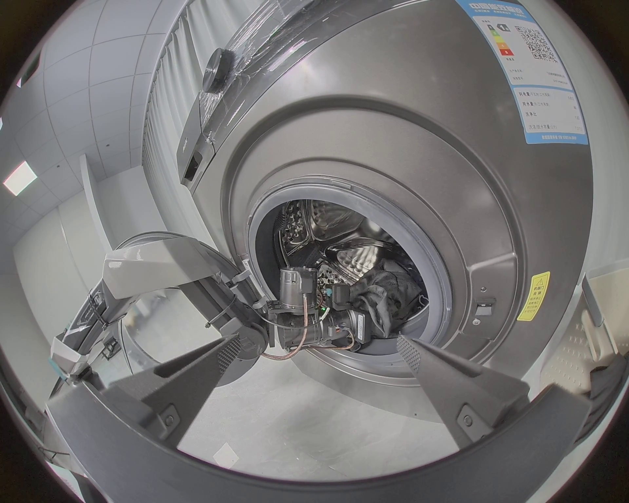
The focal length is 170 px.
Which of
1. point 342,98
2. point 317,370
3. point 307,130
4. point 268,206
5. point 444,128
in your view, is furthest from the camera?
point 317,370

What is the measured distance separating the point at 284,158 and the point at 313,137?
0.141ft

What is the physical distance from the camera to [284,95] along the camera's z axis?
116 mm

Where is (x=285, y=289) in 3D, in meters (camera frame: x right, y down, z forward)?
(-0.041, 0.055, 0.237)

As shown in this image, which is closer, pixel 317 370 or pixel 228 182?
pixel 228 182

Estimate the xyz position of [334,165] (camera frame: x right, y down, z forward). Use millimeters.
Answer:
(18, -77, 143)

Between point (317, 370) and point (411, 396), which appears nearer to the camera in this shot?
point (411, 396)

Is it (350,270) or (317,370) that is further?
(350,270)

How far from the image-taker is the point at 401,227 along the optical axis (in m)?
0.130

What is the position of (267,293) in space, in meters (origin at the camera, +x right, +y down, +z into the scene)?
(-0.100, 0.091, 0.353)

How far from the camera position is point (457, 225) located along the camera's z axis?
10.6cm

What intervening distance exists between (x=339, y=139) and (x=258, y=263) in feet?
0.821

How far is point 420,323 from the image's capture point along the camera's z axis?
0.742ft

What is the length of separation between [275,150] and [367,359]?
1.140 feet

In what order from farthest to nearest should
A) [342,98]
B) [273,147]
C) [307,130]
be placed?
1. [273,147]
2. [307,130]
3. [342,98]

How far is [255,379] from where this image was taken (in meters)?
0.620

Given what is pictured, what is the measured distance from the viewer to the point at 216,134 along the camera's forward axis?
0.185m

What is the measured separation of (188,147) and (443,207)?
1.269 ft

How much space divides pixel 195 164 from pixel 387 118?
0.328 m

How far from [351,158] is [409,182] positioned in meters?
0.052

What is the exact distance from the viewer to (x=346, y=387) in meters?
0.404

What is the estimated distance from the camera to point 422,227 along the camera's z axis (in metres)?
0.123

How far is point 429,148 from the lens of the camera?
91 mm
